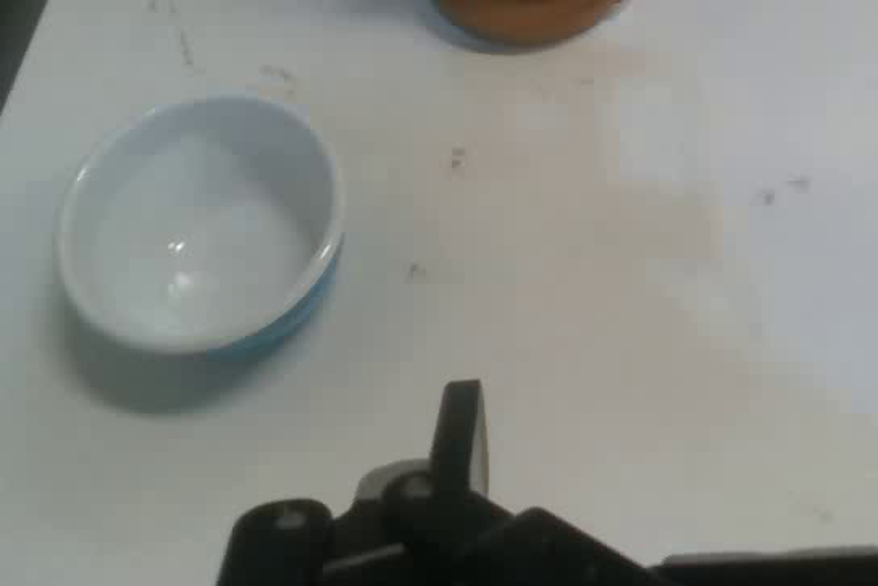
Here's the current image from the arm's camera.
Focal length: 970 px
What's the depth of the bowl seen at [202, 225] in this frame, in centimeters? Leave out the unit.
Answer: 54.5
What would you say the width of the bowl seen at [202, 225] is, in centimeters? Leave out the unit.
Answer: 14.1
